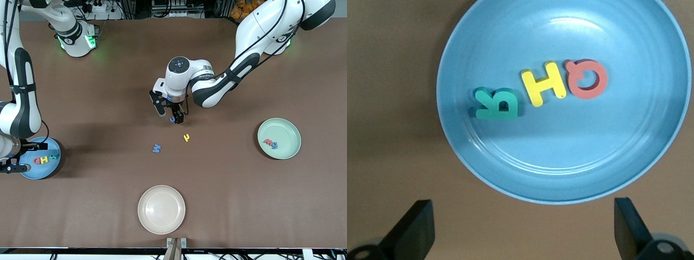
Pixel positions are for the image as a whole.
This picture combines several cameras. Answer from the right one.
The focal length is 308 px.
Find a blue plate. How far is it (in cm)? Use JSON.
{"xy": [564, 161], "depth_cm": 27.7}
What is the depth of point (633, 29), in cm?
24.1
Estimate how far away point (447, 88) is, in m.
0.231
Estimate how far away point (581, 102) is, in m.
0.261
